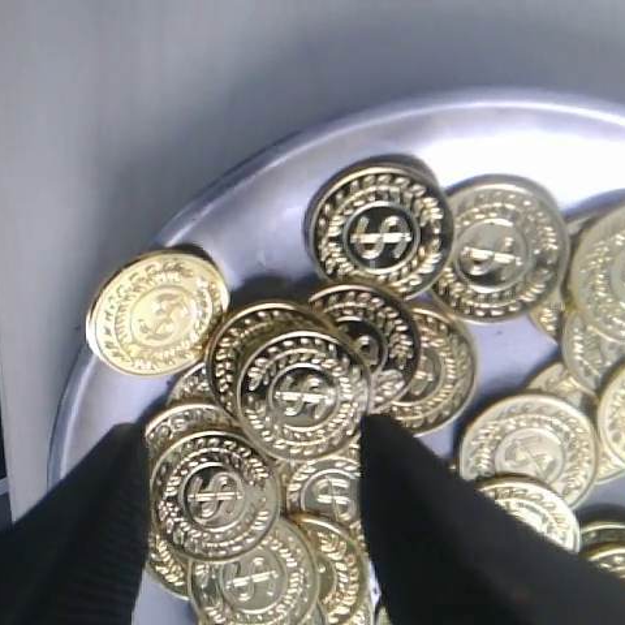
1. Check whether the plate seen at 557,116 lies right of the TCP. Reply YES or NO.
YES
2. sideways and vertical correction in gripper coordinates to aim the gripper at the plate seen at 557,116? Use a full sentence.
To line the gripper up with the plate seen at 557,116 in its own frame, it should move 6.8 cm to the right and 5.8 cm up.
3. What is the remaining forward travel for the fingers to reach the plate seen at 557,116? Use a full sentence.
Measured along the approach axis, the fingertips are short of the plate seen at 557,116 by 4.0 cm.
